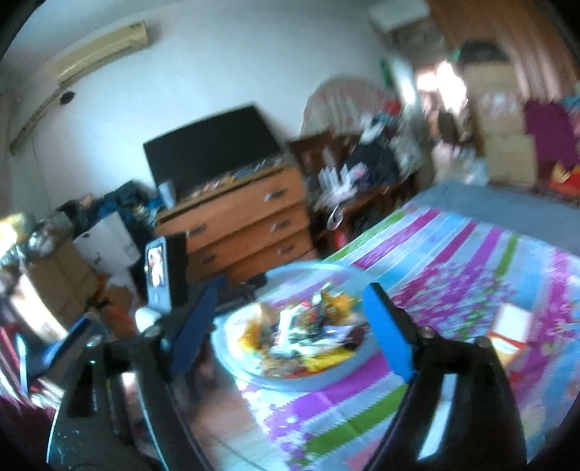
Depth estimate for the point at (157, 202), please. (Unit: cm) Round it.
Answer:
121 cm
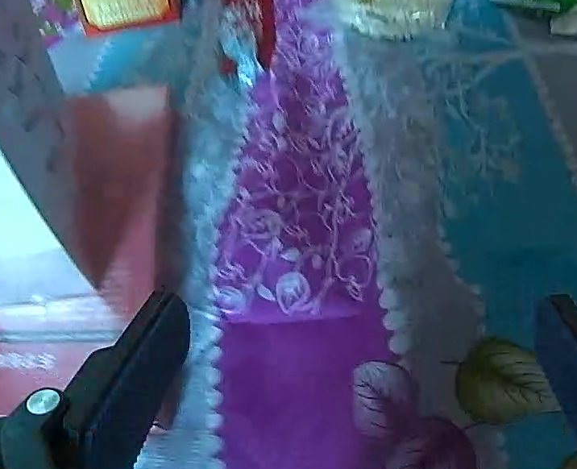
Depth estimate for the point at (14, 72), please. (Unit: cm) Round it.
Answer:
14 cm
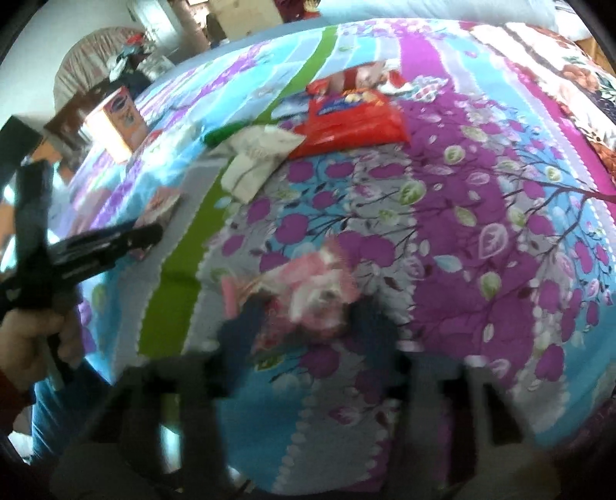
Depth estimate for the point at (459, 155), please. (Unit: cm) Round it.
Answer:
18 cm
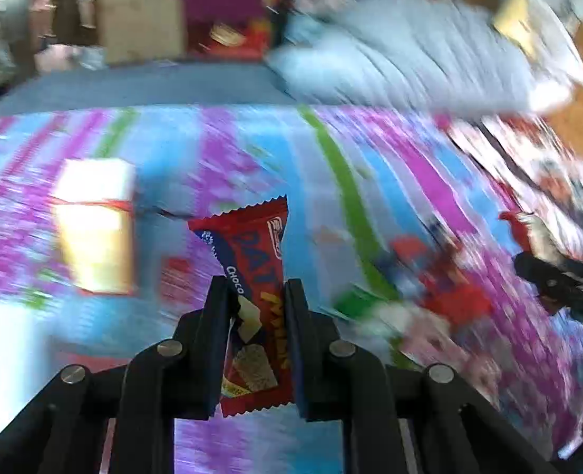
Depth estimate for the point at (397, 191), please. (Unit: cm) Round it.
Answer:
59 cm
